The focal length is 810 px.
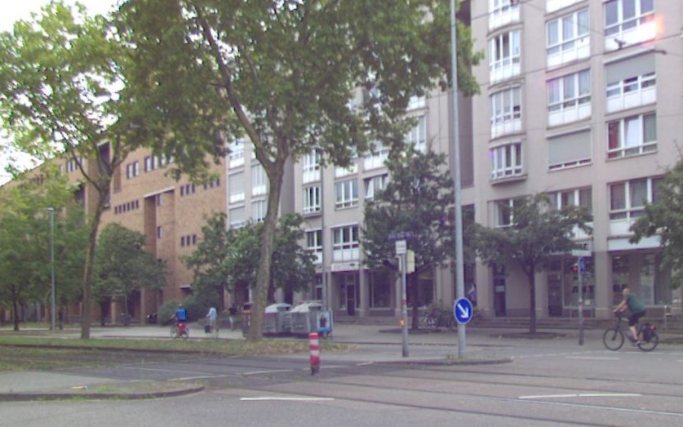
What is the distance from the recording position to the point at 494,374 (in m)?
16.3

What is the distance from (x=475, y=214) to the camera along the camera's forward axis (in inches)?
1688

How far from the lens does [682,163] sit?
93.0 feet

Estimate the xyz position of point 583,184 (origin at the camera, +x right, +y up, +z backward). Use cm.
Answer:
(1112, 125, -3690)

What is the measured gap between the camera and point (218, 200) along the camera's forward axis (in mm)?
67481

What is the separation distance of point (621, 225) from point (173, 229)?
49.7m

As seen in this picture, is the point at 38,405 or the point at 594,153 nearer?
the point at 38,405

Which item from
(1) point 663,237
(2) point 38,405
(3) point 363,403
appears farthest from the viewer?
(1) point 663,237

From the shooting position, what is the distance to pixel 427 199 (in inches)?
1529

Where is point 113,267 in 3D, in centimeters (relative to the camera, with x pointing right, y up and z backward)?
(-1889, -444, -6872)

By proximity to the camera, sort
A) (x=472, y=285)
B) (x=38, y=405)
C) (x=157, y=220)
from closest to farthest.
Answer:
(x=38, y=405)
(x=472, y=285)
(x=157, y=220)

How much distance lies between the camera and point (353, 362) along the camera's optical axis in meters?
20.8

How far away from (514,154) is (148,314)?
163 feet

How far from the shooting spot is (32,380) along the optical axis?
1773 centimetres

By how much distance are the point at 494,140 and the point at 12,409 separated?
32.0m

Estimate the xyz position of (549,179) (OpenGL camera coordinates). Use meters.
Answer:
(9.95, 1.58, -38.61)

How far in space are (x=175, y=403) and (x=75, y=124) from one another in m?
30.0

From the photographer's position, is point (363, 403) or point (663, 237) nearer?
point (363, 403)

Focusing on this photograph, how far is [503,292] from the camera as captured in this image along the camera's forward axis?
145 feet

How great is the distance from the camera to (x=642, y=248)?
34.2 m

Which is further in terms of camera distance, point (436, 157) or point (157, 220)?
point (157, 220)

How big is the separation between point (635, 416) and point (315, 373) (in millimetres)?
9148

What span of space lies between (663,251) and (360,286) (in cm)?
2779
